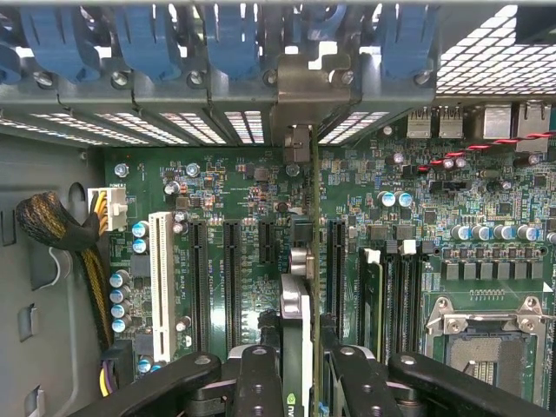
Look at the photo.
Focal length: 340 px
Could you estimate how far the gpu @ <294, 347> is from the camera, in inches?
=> 5 inches
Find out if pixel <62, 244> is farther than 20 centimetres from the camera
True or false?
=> False
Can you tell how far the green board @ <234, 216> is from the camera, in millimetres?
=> 202 millimetres
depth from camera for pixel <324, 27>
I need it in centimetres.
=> 8 centimetres
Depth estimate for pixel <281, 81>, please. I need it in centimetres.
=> 9 centimetres
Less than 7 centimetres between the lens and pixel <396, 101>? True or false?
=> False
